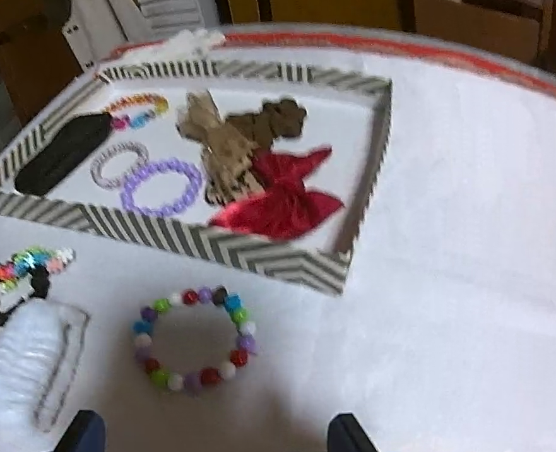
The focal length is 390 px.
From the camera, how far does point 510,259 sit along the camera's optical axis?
0.794 ft

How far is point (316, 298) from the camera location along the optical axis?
22.3 cm

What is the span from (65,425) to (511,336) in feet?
0.890

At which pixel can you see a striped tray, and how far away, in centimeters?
(168, 239), 23.8 centimeters

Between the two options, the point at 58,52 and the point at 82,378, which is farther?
the point at 58,52

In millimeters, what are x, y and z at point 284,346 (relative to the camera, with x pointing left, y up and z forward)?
(-4, -65, 202)

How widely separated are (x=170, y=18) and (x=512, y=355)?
1196mm

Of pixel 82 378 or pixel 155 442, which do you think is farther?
pixel 82 378

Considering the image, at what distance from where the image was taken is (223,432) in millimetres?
169

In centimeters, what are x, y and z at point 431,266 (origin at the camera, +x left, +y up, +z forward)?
(-10.1, -2.1, 23.8)

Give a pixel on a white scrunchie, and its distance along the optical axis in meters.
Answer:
[19, 370], 0.161 meters

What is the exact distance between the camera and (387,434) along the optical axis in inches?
6.57

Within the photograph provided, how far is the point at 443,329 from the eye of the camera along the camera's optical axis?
8.13 inches

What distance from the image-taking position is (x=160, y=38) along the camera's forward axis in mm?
590

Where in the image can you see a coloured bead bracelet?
(196,339)

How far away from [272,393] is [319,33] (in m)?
0.532

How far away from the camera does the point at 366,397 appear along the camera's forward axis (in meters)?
0.181

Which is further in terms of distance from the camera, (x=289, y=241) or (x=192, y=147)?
(x=192, y=147)

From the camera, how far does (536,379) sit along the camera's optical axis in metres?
0.181

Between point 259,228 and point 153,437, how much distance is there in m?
0.135
